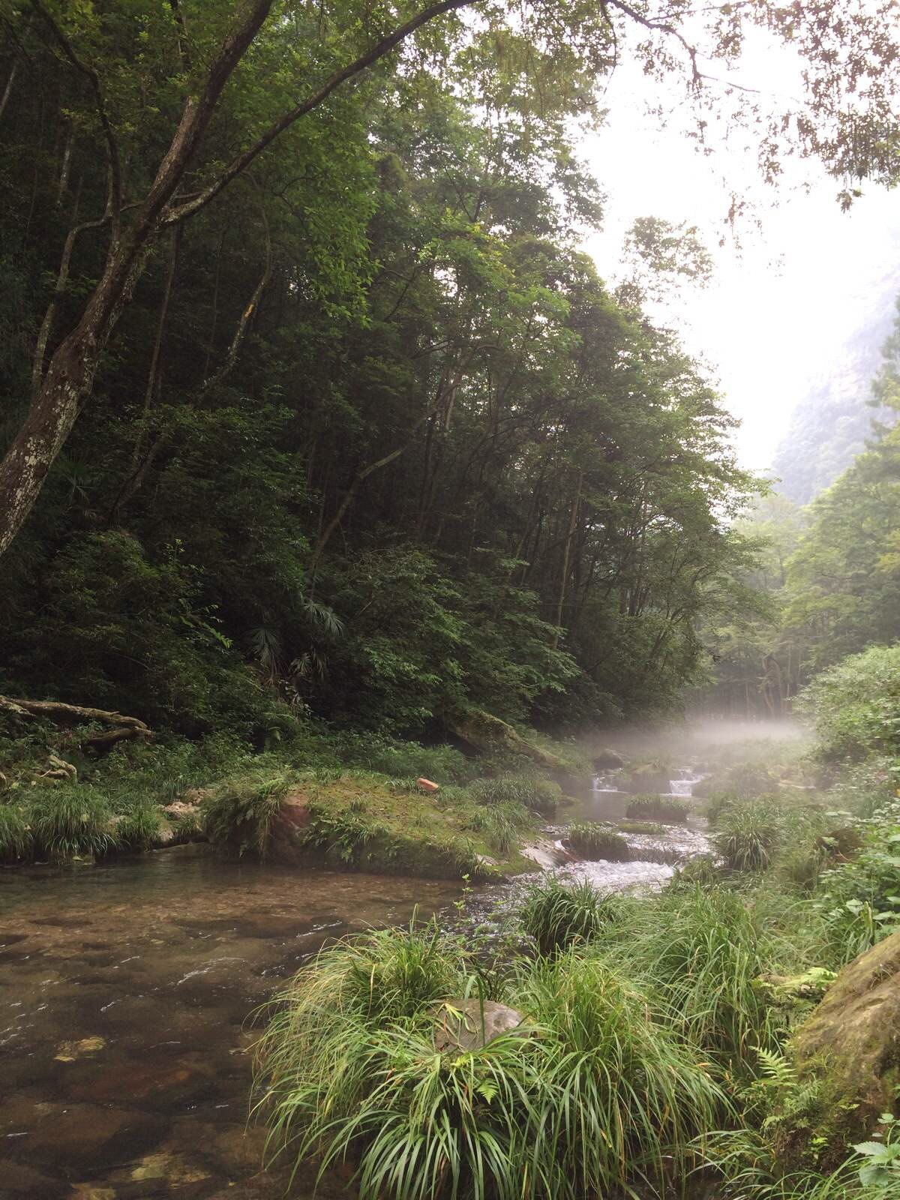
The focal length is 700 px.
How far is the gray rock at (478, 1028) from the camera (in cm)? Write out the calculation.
Edge pixels: (436, 1024), (521, 1024)
Physical size ~ 37.5 cm
Apparent size = 521 - 436 = 85 px
Depth = focal length * physical size / apparent size = 700 * 37.5 / 85 = 308.8 cm
